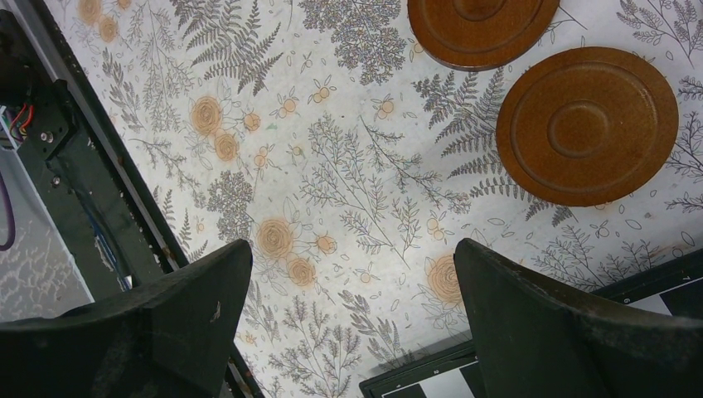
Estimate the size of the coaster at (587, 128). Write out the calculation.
True size ≈ 10.8 cm
Opposite edges: (587, 47), (587, 206)
Apparent size = 206 - 47 = 159 px
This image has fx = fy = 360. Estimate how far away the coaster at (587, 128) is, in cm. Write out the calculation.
Distance from the camera = focal length · true size / apparent size = 360 · 10.8 / 159 = 24.5 cm
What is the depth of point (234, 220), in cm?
36.6
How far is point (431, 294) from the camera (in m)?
0.302
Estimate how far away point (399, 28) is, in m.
0.296
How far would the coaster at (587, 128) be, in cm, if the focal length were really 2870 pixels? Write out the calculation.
Distance from the camera = focal length · true size / apparent size = 2870 · 10.8 / 159 = 194.9 cm
